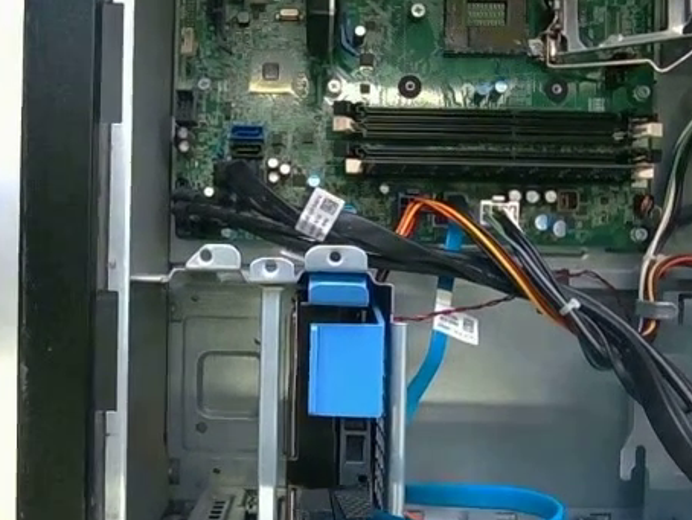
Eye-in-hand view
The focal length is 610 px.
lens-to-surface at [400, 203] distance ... 29.1 centimeters
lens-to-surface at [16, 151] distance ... 32.0 centimeters
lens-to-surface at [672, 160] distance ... 31.9 centimeters
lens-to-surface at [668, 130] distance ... 33.3 centimeters
